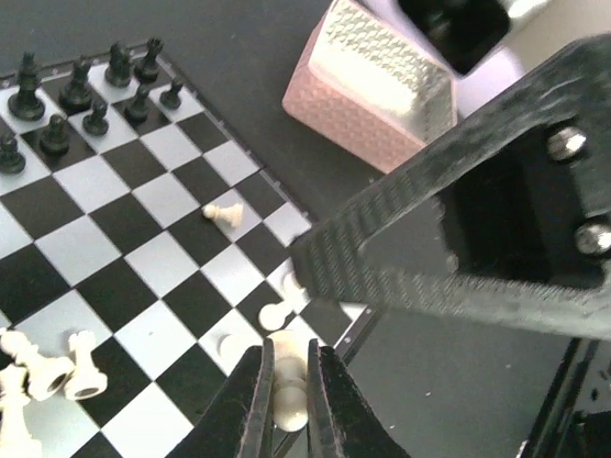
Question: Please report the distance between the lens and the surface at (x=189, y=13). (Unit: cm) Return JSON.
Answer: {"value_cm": 40.4}

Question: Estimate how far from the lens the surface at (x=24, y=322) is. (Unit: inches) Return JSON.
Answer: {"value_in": 7.9}

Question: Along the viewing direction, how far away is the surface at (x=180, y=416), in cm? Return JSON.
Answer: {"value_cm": 21.6}

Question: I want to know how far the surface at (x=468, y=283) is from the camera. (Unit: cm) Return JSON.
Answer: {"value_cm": 9.6}

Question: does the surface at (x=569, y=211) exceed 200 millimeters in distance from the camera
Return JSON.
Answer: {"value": false}

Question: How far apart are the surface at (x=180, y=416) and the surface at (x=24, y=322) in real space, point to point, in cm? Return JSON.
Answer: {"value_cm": 8.8}

